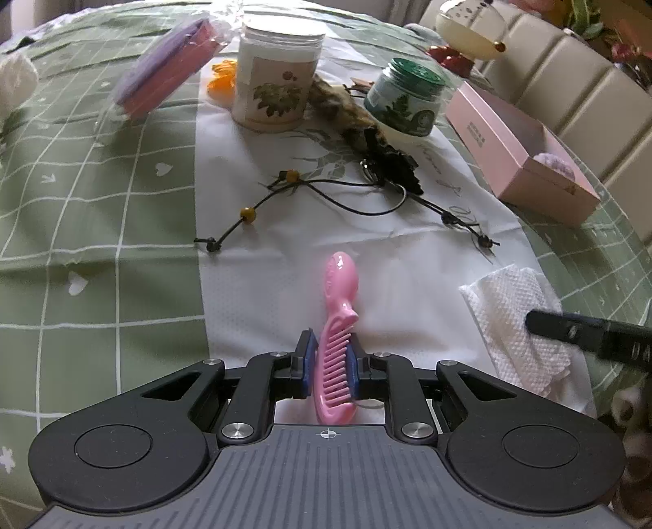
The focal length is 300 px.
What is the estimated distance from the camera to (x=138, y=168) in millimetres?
185

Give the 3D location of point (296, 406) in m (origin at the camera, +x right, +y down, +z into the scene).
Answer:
(-0.014, 0.062, 0.128)

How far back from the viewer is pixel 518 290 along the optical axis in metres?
0.200

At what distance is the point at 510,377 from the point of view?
170mm

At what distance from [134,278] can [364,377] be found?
0.423ft

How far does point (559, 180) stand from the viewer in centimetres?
27.3

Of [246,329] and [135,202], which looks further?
[135,202]

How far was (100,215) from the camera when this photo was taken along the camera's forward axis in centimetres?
15.5

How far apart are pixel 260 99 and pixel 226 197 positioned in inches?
4.16

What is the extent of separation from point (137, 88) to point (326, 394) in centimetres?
26.0

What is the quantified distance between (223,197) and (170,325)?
3.73 inches

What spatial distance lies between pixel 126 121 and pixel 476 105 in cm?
41.2

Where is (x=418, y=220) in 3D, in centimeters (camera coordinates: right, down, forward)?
(7.2, -3.8, 23.0)

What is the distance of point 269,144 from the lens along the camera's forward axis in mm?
238

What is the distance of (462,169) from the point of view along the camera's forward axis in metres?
0.307

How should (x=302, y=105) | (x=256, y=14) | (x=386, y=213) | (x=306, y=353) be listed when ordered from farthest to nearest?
(x=256, y=14) → (x=302, y=105) → (x=386, y=213) → (x=306, y=353)

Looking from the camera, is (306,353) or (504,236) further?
(504,236)

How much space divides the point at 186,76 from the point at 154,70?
28mm

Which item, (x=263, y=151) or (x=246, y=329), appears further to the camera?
(x=263, y=151)

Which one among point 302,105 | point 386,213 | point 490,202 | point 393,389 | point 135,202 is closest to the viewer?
point 393,389

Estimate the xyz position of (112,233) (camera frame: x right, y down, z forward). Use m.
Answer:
(-0.130, -0.022, 0.151)

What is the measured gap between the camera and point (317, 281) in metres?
0.176

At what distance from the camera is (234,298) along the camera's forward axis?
0.511ft
